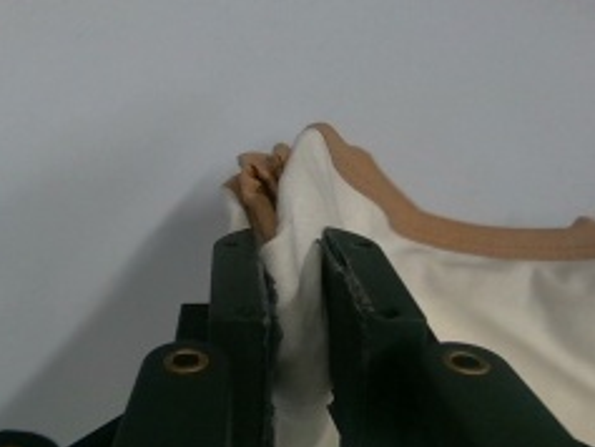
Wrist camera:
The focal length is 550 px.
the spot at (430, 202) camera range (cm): 20
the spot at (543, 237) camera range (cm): 18
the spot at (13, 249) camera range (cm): 14
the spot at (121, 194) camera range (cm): 16
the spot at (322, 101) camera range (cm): 21
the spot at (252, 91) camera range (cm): 21
